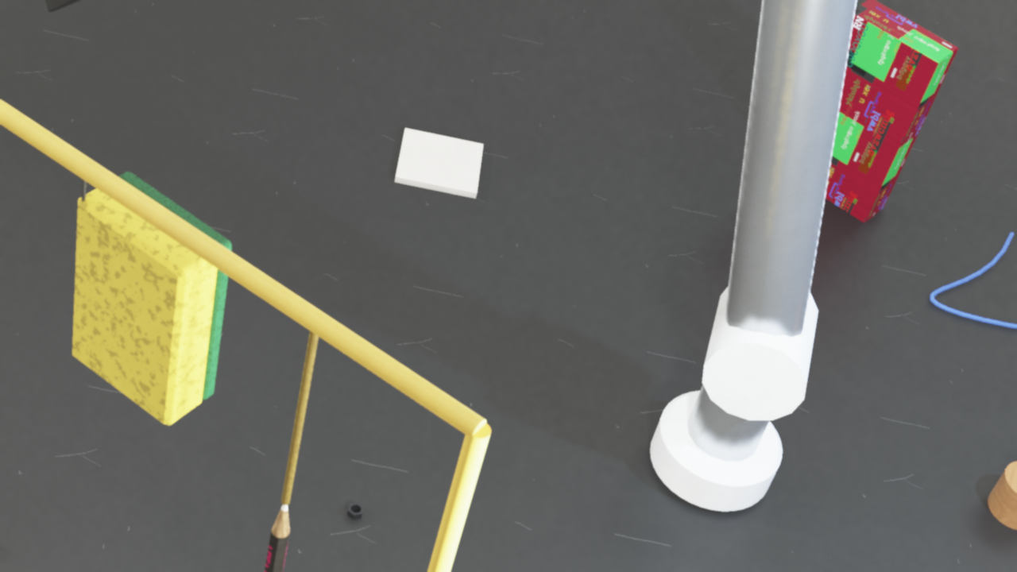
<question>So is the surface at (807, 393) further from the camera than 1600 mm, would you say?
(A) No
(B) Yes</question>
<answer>A</answer>
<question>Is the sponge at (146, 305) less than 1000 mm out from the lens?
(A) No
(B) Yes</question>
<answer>B</answer>
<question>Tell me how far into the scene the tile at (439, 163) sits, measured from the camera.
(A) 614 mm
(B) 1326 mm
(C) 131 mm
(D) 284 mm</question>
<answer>B</answer>
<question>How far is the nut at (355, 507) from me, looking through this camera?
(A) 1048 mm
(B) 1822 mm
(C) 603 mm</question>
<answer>A</answer>
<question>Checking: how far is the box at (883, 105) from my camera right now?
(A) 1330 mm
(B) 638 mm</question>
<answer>A</answer>
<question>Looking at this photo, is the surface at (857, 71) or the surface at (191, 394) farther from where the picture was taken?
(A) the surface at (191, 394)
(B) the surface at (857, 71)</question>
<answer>B</answer>
